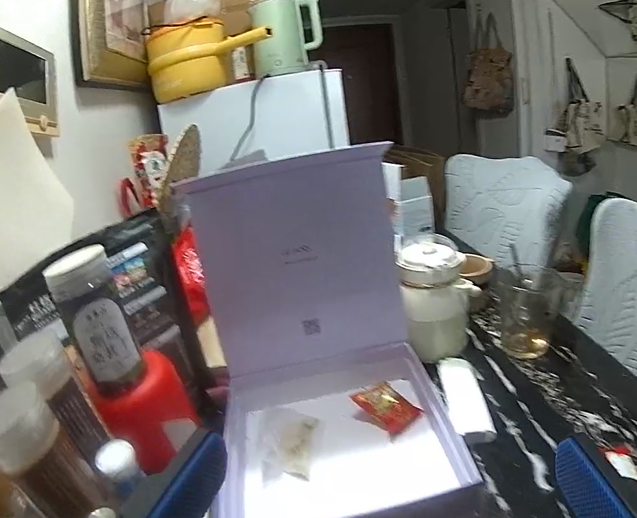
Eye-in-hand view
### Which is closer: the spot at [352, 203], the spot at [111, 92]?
the spot at [352, 203]

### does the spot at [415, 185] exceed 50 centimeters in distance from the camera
yes

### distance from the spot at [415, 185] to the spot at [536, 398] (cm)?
around 61.1 centimeters

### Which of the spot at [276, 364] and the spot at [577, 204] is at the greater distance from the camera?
the spot at [577, 204]

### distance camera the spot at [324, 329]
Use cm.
around 46.0 centimeters

